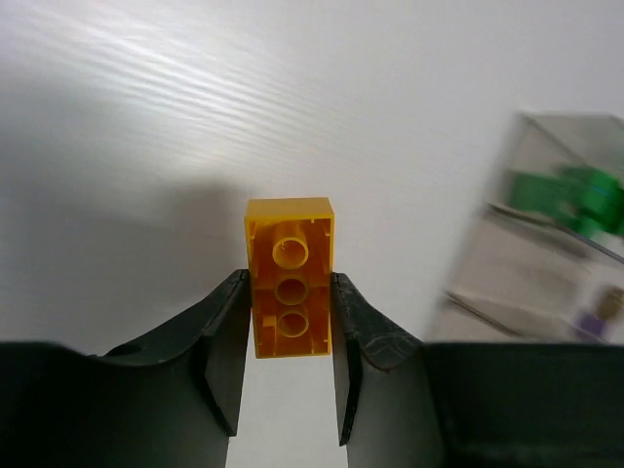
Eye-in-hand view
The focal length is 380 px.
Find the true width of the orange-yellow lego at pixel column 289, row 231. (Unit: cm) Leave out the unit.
2.8
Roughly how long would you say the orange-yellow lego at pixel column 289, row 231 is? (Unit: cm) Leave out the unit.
6.2
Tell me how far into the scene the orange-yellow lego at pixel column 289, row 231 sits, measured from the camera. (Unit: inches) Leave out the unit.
5.2
